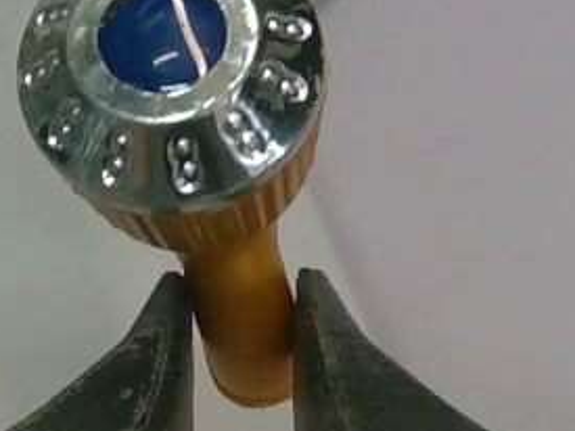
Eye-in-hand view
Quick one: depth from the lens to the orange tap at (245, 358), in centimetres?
Maybe 13.7 cm.
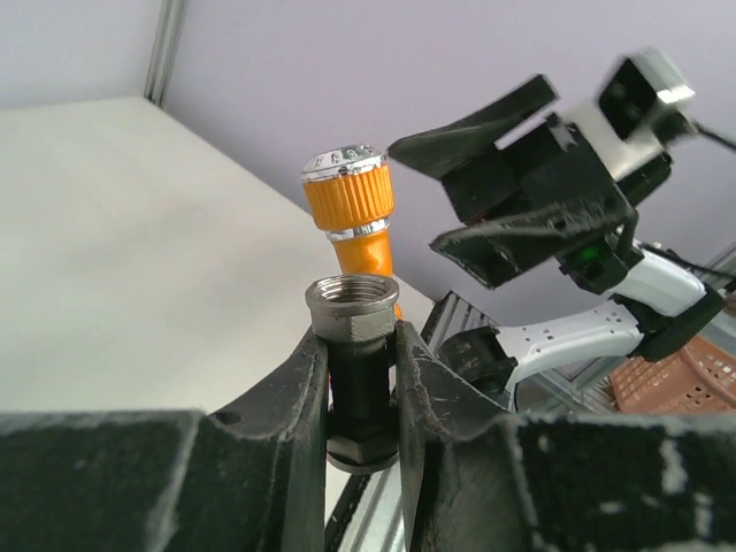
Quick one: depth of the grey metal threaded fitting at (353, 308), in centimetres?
Maybe 11.6 cm.
